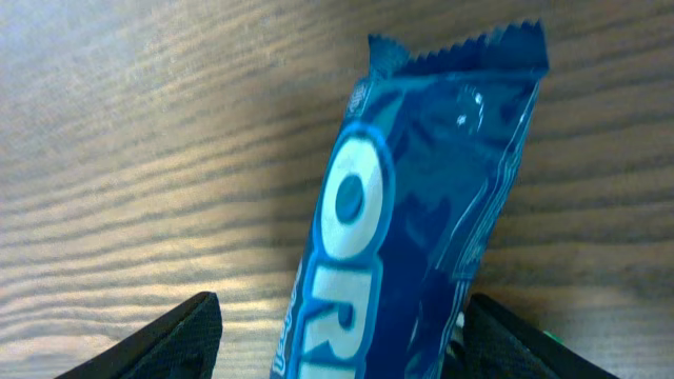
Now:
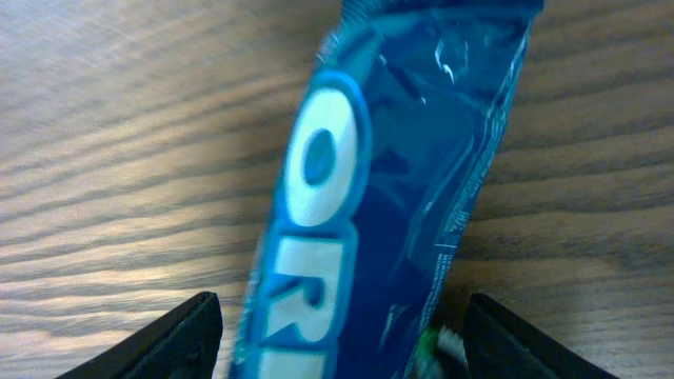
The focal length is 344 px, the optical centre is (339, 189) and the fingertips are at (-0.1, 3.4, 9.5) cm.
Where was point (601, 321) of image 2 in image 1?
[615, 346]
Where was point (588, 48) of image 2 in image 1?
[601, 90]
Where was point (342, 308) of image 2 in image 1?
[370, 330]
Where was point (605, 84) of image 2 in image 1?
[616, 124]
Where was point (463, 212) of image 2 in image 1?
[480, 245]
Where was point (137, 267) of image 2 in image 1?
[186, 282]
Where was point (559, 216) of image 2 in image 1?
[574, 246]
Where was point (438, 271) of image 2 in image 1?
[456, 297]
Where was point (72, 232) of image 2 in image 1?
[130, 249]
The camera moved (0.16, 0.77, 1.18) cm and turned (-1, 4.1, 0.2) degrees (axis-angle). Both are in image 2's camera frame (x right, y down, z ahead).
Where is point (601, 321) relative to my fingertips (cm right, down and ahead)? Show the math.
Match in image 1: (615, 346)
Lens distortion: small
Corrected for the turn = (615, 346) rotated by (1, -4.1, -0.2) degrees = (575, 330)
Parallax in x = 575 − 601 = -26 px
Pixels from centre = 575 − 339 = 236 px
Depth = (focal length × move right − pixels from centre × move ahead) ÷ parallax = (344 × 0.16 − 236 × 1.18) ÷ (-26) = (55.04 − 278.48) ÷ (-26) = -223.44 ÷ (-26) = 8.6 cm
Right of the camera ≈ 6.7 cm
Down from the camera ≈ 3.3 cm
From the fingertips = (right, down, depth) − fingertips = (6.7, 3.3, 8.6) − (-0.1, 3.4, 9.5) = (6.8, -0.1, -0.9) cm
Would closing now pinch that exact spot? no
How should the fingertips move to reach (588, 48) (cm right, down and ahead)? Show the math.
Match in image 1: (601, 90)
Lens distortion: small
Corrected for the turn = (601, 90) rotated by (1, -4.1, -0.2) degrees = (565, 88)
Parallax in y = 88 − 48 = 40 px
Pixels from centre = 88 − 189 = -101 px
Depth = (focal length × move down − pixels from centre × move ahead) ÷ parallax = (344 × 0.77 − (-101) × 1.18) ÷ 40 = (264.88 − (-119.18)) ÷ 40 = 384.06 ÷ 40 = 9.6 cm
Right of the camera ≈ 7.1 cm
Down from the camera ≈ -4.0 cm
From the fingertips = (right, down, depth) − fingertips = (7.1, -4.0, 9.6) − (-0.1, 3.4, 9.5) = (7.2, -7.4, 0.1) cm
Would closing now pinch that exact spot? no
